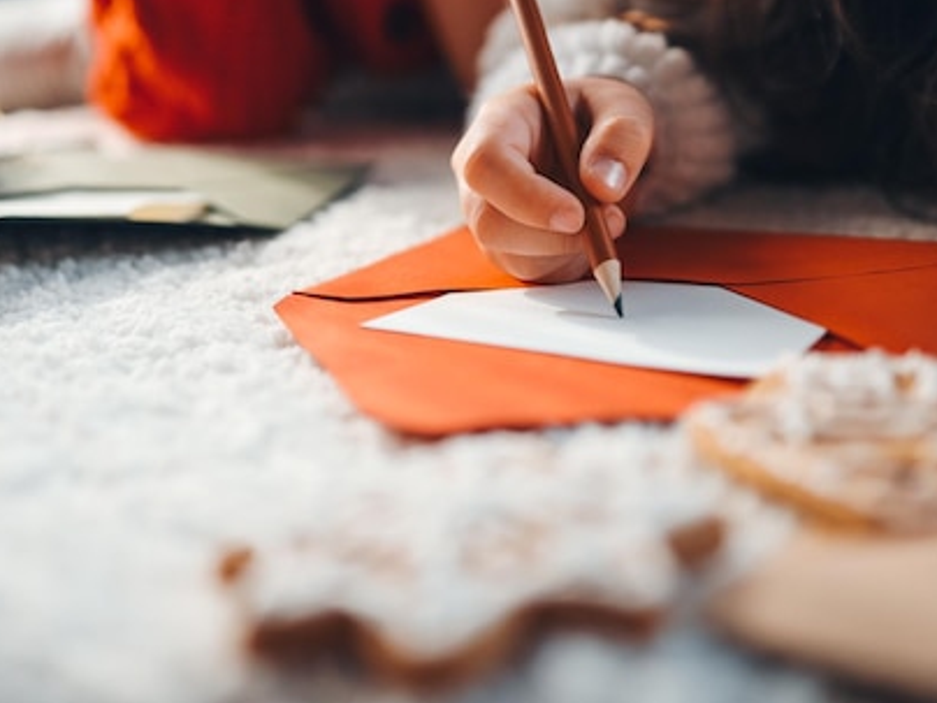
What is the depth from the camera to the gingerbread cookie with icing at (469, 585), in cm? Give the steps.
Opposite edges: (222, 554), (710, 554)
Physical span across the view ≈ 9.5 cm
Span in the image = 710 - 222 = 488 px
Focal length ≈ 1190 px
Depth = focal length × physical span / span in the image = 1190 × 9.5 / 488 = 23.2 cm
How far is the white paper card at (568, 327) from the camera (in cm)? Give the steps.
Opposite edges: (406, 307), (808, 350)
Physical span across the view ≈ 13.5 cm
Span in the image = √((808 - 406)² + (350 - 307)²) = 404 px
Depth = focal length × physical span / span in the image = 1190 × 13.5 / 404 = 39.8 cm
